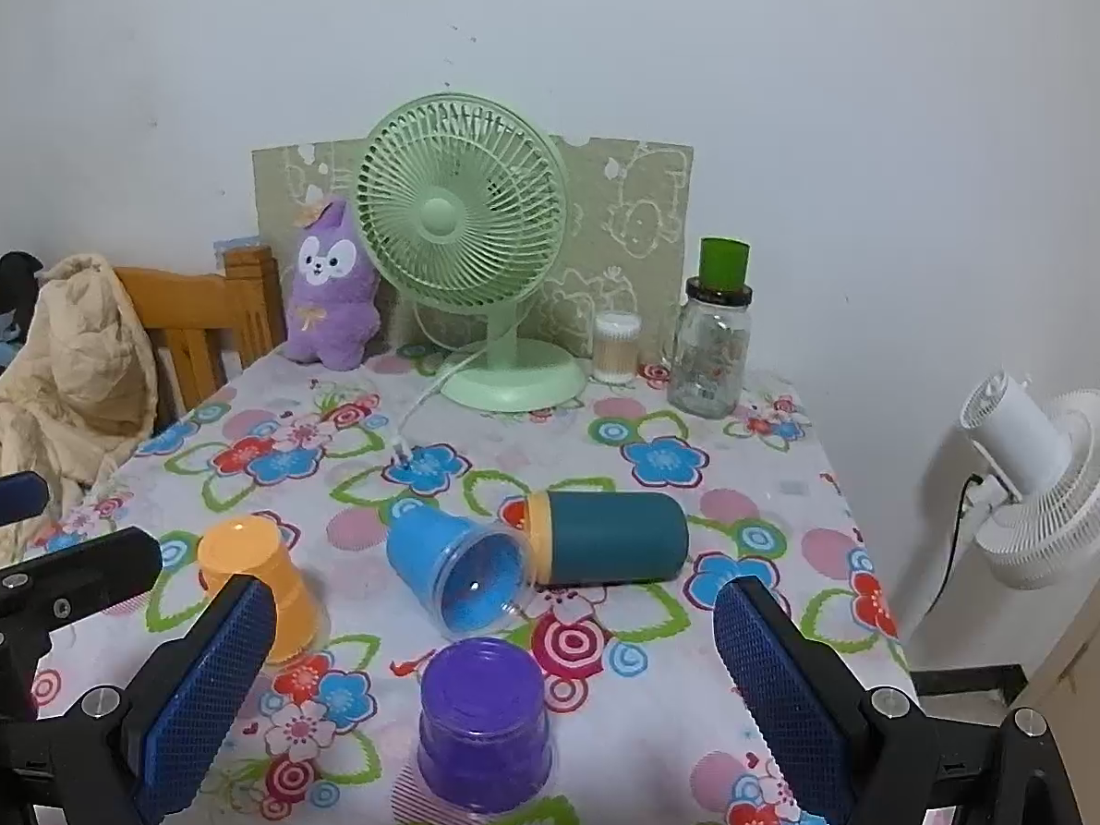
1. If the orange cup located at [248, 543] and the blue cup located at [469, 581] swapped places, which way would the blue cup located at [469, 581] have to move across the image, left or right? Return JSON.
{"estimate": "left"}
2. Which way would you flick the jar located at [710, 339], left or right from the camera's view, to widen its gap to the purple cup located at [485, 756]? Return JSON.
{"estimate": "right"}
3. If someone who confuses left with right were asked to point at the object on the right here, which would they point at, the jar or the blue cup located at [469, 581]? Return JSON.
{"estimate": "the blue cup"}
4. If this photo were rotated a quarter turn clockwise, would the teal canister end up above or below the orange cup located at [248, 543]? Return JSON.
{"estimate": "below"}
